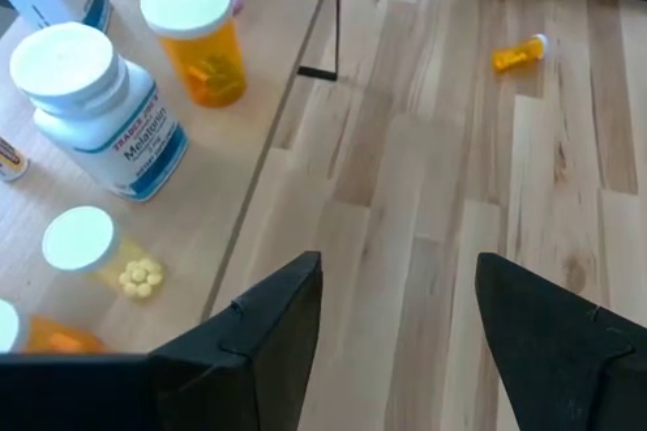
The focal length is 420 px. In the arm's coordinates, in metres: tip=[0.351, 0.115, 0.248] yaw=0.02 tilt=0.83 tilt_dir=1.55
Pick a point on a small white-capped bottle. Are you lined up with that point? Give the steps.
Small white-capped bottle: at (103, 116)
Going straight down, the gripper lands at: (369, 373)
Offset right in the picture ≈ -0.125 m
Offset up in the picture ≈ 0.083 m
Picture right, in the arm's axes = (cos(yaw), sin(yaw)) = (cos(0.02), sin(0.02)) = (1.000, 0.020)
Picture up, in the arm's axes = (-sin(yaw), cos(yaw)) = (-0.020, 1.000)
Move = offset right * picture right + offset up * picture up = -0.125 * (1.000, 0.020) + 0.083 * (-0.020, 1.000) = (-0.127, 0.081) m
Goal = tip + move = (0.351, 0.115) + (-0.127, 0.081) = (0.224, 0.196) m
Length of the move = sqrt((-0.127)^2 + 0.081^2) = 0.151 m
Lined up (within 0.02 m)? 0.151 >= 0.02, so no
